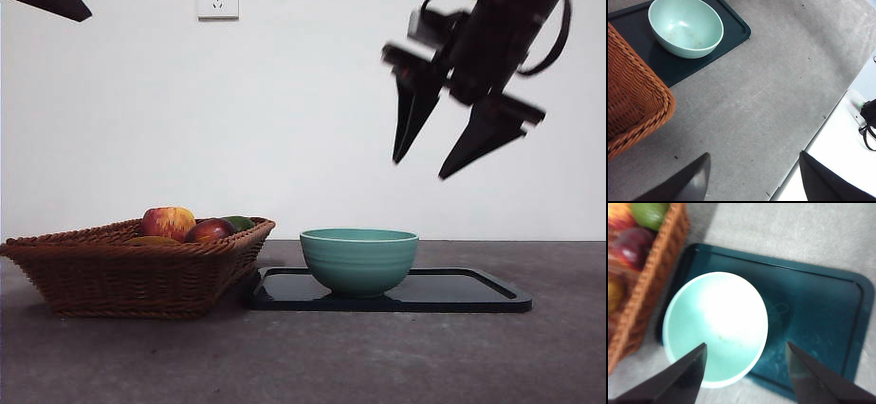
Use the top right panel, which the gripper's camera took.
* **fingertips to the bowl located at (685, 27) along approach axis:** 32.5cm
* **the bowl located at (685, 27) sideways correction:** 13.7cm left
